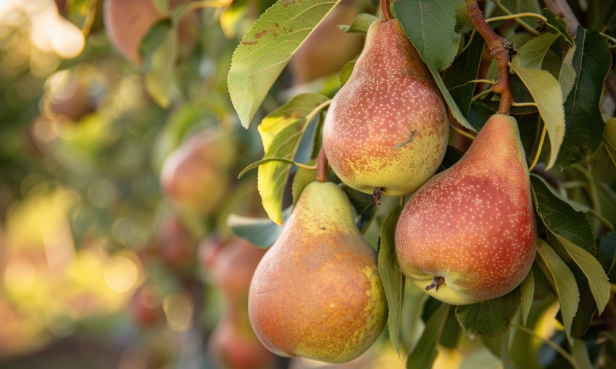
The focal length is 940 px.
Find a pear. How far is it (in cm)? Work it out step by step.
Position in the image: (472, 221)
Edges: (440, 299), (515, 121)
Apparent span = √((515 - 440)² + (299 - 121)²) = 193 px
True span ≈ 9.6 cm
Distance = focal length × true span / apparent span = 940 × 9.6 / 193 = 46.8 cm
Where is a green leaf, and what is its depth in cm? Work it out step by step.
Position in the image: (391, 274)
Edges: (390, 212), (398, 354)
Apparent span = √((398 - 390)² + (354 - 212)²) = 142 px
True span ≈ 7.6 cm
Distance = focal length × true span / apparent span = 940 × 7.6 / 142 = 50.3 cm
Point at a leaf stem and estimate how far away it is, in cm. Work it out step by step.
Position in the image: (539, 147)
Edges: (531, 170), (546, 124)
Apparent span = √((546 - 531)² + (170 - 124)²) = 48 px
True span ≈ 2.4 cm
Distance = focal length × true span / apparent span = 940 × 2.4 / 48 = 47.0 cm
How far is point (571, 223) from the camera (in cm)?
49.1
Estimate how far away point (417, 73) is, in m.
0.488
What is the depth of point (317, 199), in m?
0.538
